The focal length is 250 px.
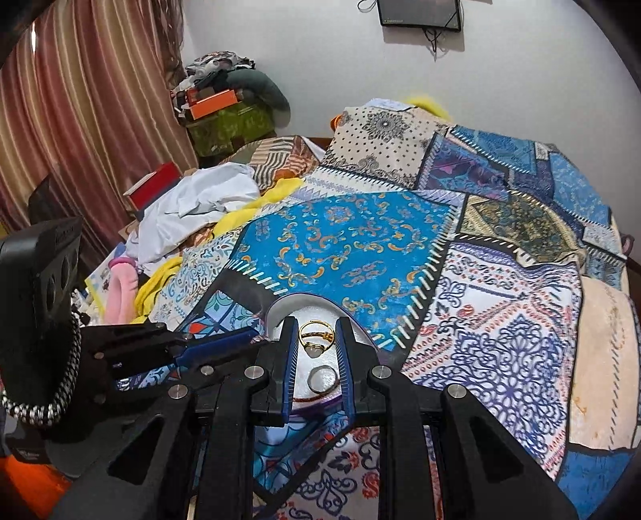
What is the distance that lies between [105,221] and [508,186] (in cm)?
194.0

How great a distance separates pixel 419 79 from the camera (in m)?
0.924

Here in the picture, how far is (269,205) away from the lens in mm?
455

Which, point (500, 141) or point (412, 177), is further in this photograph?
point (500, 141)

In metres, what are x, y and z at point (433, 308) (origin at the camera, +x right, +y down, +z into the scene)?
(0.109, 0.039, 0.201)

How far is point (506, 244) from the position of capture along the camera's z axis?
221mm

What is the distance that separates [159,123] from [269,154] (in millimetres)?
1064

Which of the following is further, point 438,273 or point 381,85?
point 381,85

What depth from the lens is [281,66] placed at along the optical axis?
1212mm

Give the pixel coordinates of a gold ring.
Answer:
(317, 337)

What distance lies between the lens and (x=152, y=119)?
1218mm

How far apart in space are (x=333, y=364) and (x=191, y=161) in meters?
1.826

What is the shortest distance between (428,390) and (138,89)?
1996 mm

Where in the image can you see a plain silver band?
(322,377)

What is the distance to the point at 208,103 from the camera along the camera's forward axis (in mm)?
1115

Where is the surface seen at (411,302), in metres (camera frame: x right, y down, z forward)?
(0.089, 0.034, 0.208)

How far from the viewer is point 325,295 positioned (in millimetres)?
237

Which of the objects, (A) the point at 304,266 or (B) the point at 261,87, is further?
(B) the point at 261,87

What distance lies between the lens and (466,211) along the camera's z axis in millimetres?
304

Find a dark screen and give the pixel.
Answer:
[419, 13]
